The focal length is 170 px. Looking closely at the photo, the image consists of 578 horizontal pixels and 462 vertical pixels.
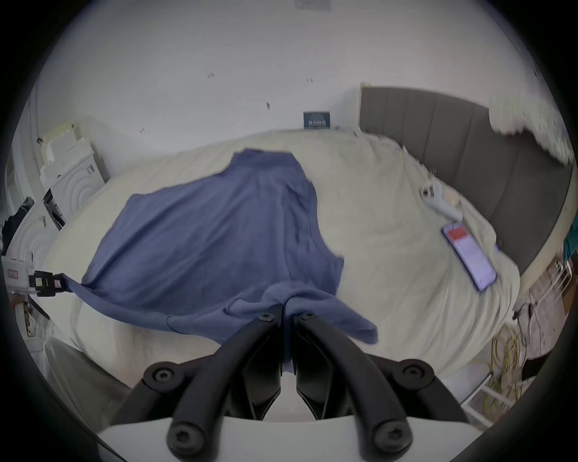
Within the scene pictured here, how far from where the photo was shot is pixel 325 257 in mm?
262

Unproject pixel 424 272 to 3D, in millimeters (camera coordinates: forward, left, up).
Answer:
(223, -226, -70)

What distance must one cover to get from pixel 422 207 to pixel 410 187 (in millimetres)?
81

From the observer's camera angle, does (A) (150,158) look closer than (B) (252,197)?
No

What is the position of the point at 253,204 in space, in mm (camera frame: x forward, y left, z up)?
(366, 79, 60)

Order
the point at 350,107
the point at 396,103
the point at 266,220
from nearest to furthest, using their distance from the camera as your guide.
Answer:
the point at 266,220 → the point at 396,103 → the point at 350,107

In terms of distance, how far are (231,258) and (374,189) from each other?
361mm

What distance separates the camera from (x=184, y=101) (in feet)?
2.546

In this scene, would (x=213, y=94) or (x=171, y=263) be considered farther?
(x=213, y=94)

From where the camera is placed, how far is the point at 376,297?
0.211 metres

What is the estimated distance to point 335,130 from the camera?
87.9 cm

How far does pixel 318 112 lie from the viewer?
94.8cm

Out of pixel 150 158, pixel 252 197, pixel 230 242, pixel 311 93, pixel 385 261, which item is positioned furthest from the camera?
pixel 150 158

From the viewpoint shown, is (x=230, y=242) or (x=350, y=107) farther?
(x=350, y=107)

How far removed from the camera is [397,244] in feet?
0.886

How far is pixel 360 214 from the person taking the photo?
1.074 ft

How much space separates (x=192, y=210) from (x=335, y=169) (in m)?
0.404

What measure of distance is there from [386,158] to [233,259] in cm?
58.0

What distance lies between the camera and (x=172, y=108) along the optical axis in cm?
78.3

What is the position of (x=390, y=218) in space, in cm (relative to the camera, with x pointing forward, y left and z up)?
(31.4, -21.0, 2.7)

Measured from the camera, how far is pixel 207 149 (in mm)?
825

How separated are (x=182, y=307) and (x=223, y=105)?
116.2 cm

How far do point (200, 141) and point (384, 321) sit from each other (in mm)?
1341
